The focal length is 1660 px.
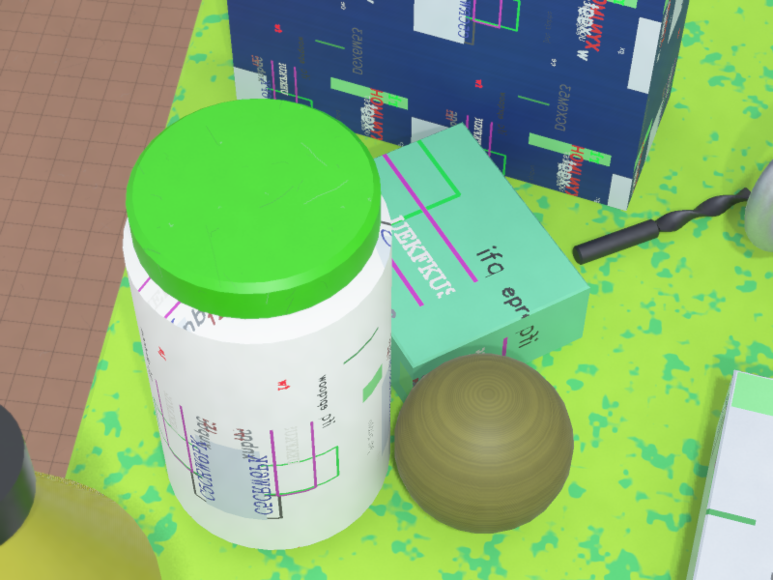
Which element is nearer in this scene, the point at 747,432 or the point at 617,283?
the point at 747,432

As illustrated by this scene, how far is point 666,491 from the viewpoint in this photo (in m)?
0.546

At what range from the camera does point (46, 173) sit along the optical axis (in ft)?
5.420

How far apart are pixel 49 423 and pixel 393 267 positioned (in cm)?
97.0

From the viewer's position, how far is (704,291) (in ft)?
1.954

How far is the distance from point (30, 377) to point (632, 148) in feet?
3.322

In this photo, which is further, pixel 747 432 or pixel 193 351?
pixel 747 432

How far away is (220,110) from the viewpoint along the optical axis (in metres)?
0.457

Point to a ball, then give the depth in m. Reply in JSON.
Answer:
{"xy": [483, 443], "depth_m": 0.496}

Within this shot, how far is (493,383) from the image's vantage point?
50.4 cm

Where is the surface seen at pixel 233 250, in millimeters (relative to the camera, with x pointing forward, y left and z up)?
(428, 40, 10)

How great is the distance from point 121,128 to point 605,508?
1220 millimetres

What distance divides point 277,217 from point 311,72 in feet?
0.648

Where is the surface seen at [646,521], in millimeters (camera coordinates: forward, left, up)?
(539, -85, -75)

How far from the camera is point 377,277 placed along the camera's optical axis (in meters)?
0.447

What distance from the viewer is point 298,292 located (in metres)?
0.426

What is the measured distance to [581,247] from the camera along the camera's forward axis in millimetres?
598
